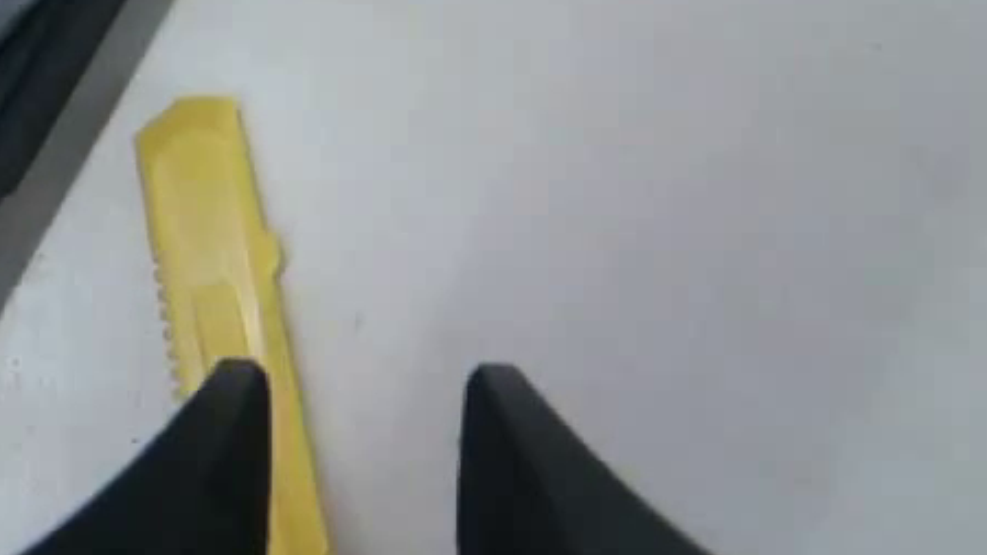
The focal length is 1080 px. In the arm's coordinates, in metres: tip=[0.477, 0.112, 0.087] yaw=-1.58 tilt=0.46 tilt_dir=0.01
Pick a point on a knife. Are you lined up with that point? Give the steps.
Knife: at (224, 268)
Going straight down, the gripper lands at: (337, 391)
Error right in the picture ≈ -0.023 m
Error up in the picture ≈ 0.024 m
Picture right, in the arm's axes = (cos(yaw), sin(yaw)) = (cos(-1.58), sin(-1.58)) = (-0.009, -1.000)
Picture up, in the arm's axes = (-sin(yaw), cos(yaw)) = (1.000, -0.009)
Move = error right * picture right + error up * picture up = -0.023 * (-0.009, -1.000) + 0.024 * (1.000, -0.009) = (0.024, 0.023) m
Goal = tip + move = (0.477, 0.112) + (0.024, 0.023) = (0.501, 0.135) m
Length of the move = sqrt(0.024^2 + 0.023^2) = 0.033 m
Lined up (within 0.02 m)? 0.033 >= 0.02, so no
